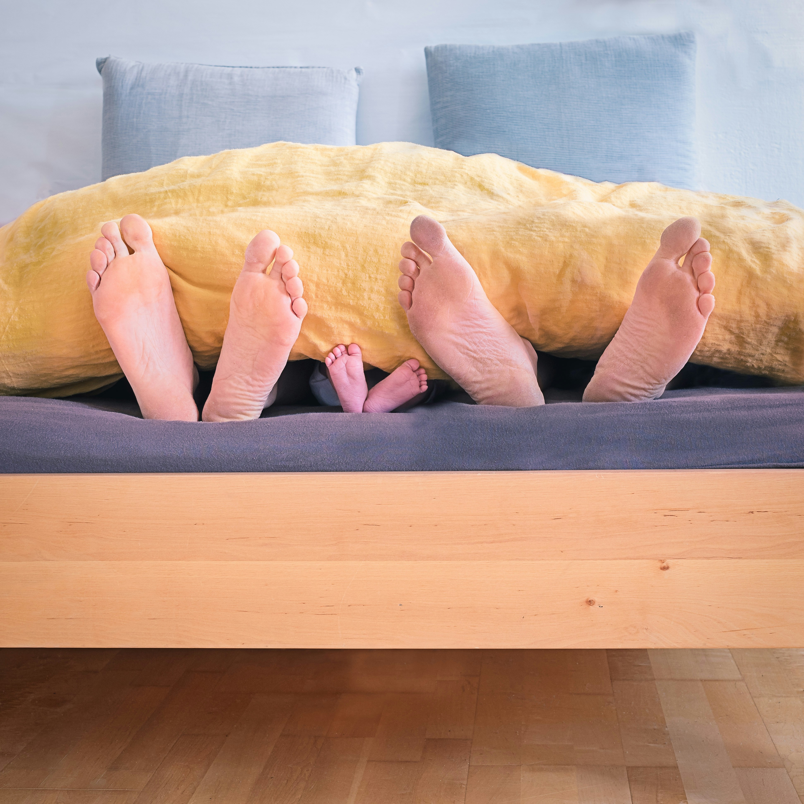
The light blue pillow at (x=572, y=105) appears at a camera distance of 8 ft.
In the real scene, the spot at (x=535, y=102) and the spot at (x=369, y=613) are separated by 5 ft, point to point.
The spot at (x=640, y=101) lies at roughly 8 ft from the camera.
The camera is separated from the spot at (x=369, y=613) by 5 ft.
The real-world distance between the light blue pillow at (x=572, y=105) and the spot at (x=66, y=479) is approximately 5 ft.
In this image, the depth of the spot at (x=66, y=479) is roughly 5 ft.
